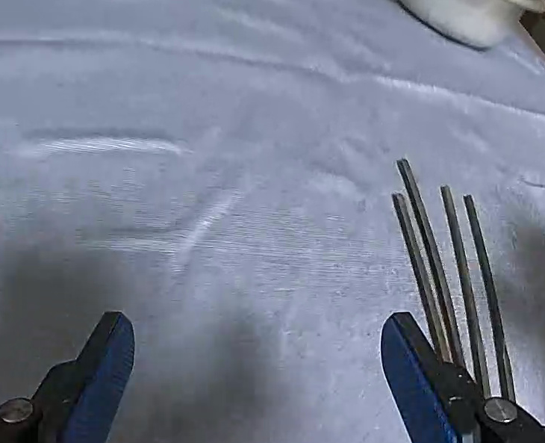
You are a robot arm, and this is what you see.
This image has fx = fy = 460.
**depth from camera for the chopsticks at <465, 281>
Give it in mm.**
281 mm

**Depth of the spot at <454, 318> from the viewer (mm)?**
261 mm

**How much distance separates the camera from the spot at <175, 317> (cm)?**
21.3 cm

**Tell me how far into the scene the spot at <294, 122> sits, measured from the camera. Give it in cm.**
31.7 cm

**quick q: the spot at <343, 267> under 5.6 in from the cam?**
no

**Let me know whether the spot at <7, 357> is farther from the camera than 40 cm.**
no

